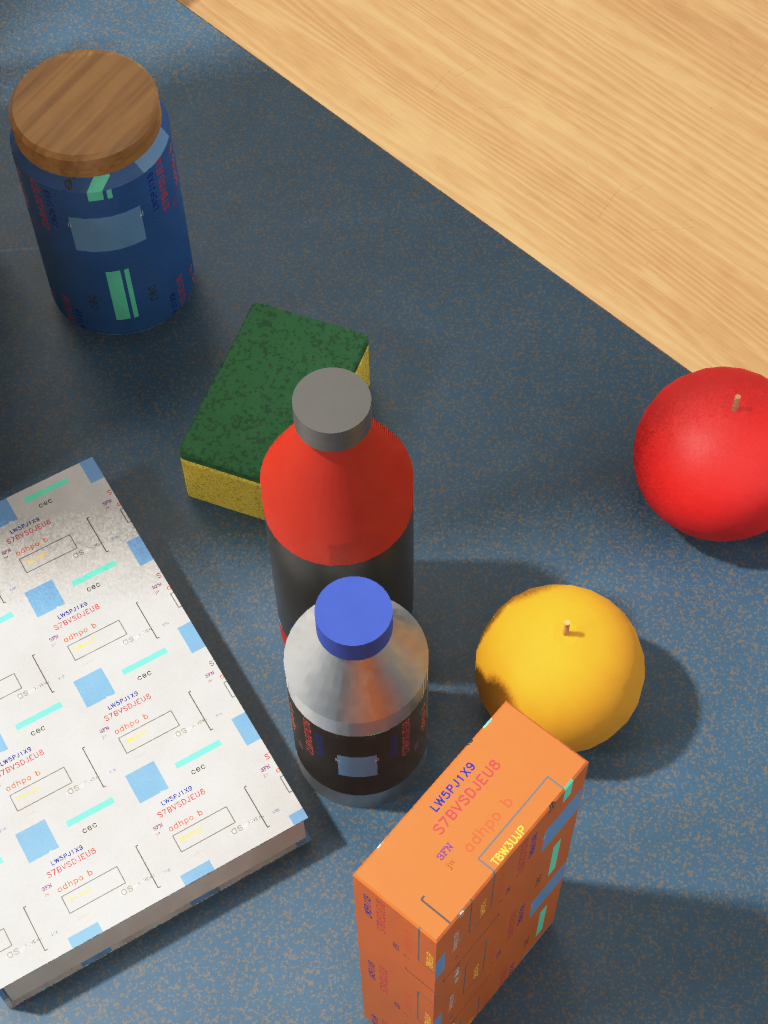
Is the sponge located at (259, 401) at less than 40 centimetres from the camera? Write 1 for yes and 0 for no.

0

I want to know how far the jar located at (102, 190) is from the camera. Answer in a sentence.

That's 81.0 centimetres.

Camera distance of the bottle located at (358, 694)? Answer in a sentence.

That's 69.4 centimetres.

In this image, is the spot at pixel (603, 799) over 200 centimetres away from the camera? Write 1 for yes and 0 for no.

0

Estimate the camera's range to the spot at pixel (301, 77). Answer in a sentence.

It's about 221.3 centimetres away.

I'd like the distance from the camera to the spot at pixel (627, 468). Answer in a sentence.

I'd say 86.7 centimetres.

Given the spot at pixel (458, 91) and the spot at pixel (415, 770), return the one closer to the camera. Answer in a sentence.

The spot at pixel (415, 770) is closer to the camera.

